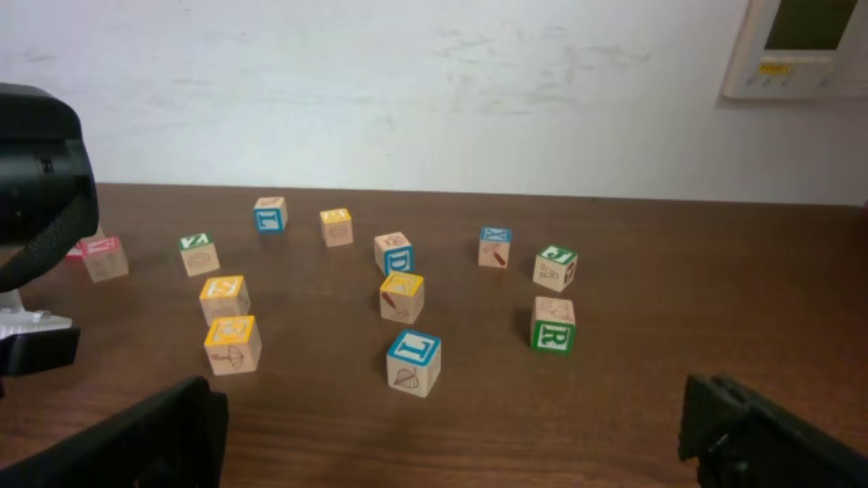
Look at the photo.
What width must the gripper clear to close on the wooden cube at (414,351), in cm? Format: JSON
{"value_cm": 4.0}

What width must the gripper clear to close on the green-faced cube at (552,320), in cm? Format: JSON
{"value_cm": 3.1}

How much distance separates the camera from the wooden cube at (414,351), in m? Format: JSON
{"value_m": 0.307}

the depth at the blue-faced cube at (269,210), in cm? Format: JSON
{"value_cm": 51.1}

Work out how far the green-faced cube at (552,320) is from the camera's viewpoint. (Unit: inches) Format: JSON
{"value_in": 13.4}

